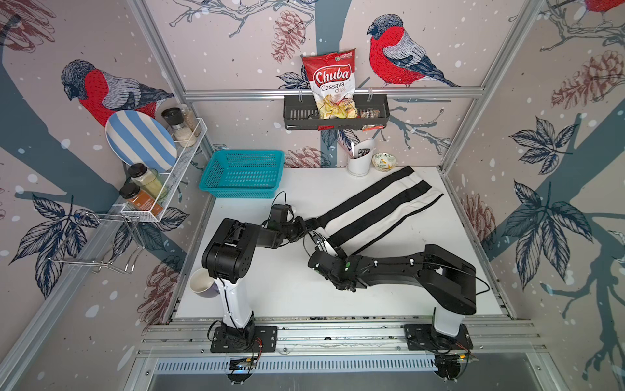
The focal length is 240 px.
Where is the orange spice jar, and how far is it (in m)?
(131, 192), 0.599 m
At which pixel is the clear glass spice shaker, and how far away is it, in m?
(189, 118), 0.865 m
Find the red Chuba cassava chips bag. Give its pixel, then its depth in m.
(331, 75), 0.807 m
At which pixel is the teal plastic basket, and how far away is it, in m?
(227, 174), 1.230 m
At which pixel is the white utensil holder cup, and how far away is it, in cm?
(358, 165), 115.9 cm
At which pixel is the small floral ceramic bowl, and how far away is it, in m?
(381, 161), 1.260 m
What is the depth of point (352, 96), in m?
0.883
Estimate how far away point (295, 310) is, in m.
0.819
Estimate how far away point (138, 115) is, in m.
0.742
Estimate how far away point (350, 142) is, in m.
1.179
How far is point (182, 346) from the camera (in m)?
0.746
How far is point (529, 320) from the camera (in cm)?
78.9
